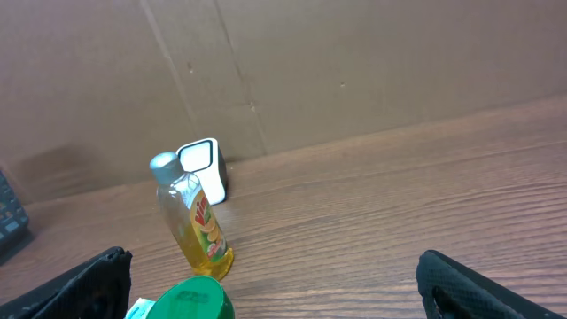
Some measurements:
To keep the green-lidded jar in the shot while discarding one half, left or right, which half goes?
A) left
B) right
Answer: B)
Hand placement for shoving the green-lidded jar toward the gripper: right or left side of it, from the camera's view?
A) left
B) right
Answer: A)
